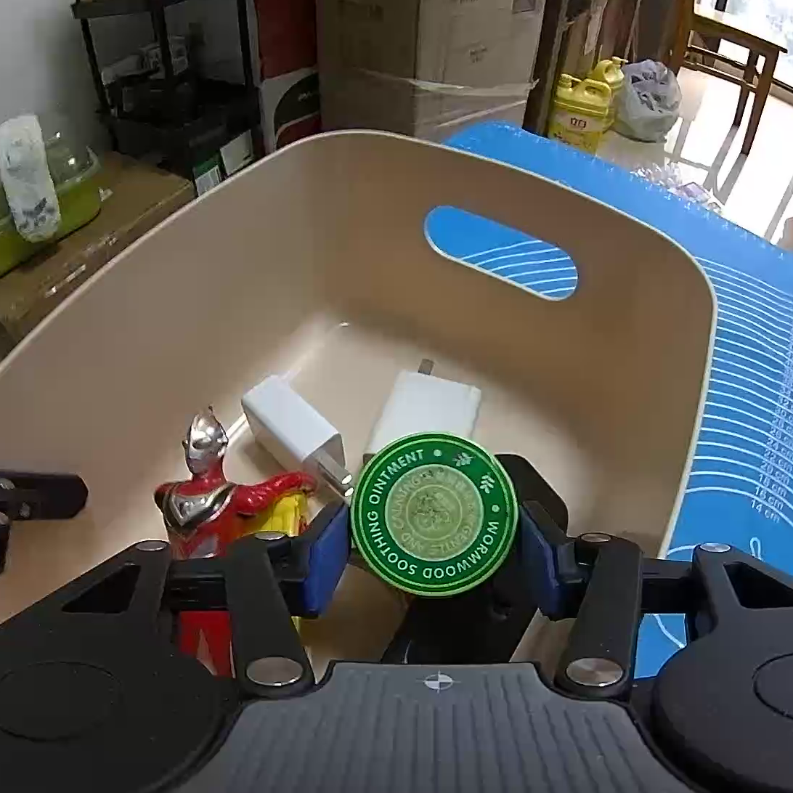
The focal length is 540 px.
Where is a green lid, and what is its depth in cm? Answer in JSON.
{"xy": [434, 503], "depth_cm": 13.7}
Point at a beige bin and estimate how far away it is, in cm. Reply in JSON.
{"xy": [305, 271], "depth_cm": 28.1}
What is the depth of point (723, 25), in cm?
126.4
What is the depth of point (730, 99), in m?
1.908
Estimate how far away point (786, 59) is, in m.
2.029
